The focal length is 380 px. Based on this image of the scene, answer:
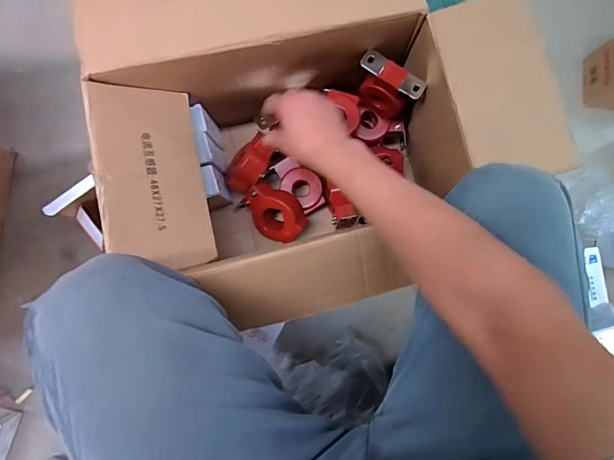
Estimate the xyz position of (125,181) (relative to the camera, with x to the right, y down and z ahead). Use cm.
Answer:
(-23.3, -6.6, 51.6)

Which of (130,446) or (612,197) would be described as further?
(612,197)

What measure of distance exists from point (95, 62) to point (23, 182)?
0.374 m

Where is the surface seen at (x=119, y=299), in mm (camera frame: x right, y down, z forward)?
(-174, 63, 384)

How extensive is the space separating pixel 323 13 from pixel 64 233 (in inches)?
25.06

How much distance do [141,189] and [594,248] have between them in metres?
0.804

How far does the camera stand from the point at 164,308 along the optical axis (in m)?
0.401

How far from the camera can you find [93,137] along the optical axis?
1.642 feet

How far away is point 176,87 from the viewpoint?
1.863 ft

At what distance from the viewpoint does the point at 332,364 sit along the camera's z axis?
0.716 m

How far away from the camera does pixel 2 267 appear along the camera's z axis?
0.754 m

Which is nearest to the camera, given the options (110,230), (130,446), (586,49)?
(130,446)

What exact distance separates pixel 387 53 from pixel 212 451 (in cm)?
58.4

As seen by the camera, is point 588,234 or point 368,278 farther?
point 588,234

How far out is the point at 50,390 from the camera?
1.238 ft

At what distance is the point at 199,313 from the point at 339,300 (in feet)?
0.711

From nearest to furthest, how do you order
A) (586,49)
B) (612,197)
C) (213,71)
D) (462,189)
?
(462,189)
(213,71)
(612,197)
(586,49)

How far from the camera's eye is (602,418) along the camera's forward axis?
23.3 centimetres

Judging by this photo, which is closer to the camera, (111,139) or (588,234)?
(111,139)

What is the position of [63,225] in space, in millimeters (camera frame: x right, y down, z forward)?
(-464, -13, 783)

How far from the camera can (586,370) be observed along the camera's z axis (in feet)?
0.823

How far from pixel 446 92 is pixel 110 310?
47.9 cm

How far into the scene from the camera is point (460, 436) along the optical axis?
0.377 meters
